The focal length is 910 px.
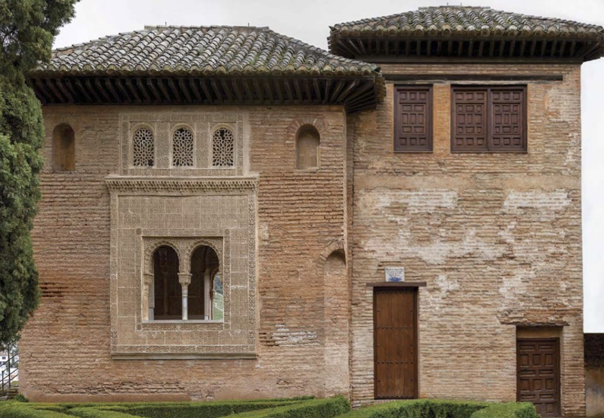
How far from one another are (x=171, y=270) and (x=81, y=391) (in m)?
5.18

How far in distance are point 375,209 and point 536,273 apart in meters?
2.82

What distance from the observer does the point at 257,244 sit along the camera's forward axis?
45.6 ft

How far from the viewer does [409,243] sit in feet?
48.9

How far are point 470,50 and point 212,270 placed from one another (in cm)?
727

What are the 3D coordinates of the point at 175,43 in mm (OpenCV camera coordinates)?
(-2051, -2681, 14805)

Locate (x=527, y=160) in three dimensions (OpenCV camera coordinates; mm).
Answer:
(3726, -805, 15086)

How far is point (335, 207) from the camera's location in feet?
45.4

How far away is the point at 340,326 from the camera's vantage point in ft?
45.5

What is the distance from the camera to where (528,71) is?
15109mm

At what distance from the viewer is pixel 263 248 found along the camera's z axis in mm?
13922

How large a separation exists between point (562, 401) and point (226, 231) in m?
6.16

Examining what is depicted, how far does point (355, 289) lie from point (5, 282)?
18.6ft

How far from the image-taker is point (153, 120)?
14.0 meters

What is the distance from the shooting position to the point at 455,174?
1500 cm

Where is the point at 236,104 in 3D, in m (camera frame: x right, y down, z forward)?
(-1.01, -1.60, 14.05)

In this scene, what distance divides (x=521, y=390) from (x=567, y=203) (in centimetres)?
316

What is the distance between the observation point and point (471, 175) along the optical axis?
15000mm
